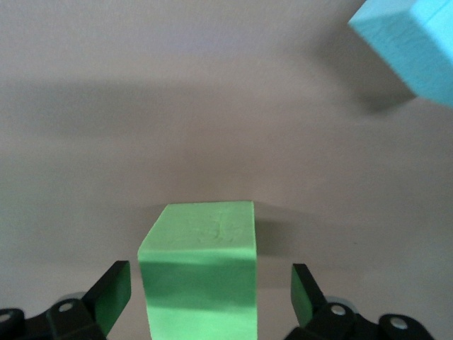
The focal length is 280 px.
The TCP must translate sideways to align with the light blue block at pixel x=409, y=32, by 7.5 centimeters to the right.
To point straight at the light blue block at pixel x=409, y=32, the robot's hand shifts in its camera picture up.
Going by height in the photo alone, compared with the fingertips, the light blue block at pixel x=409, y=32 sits higher.
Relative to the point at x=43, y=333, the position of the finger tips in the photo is higher.
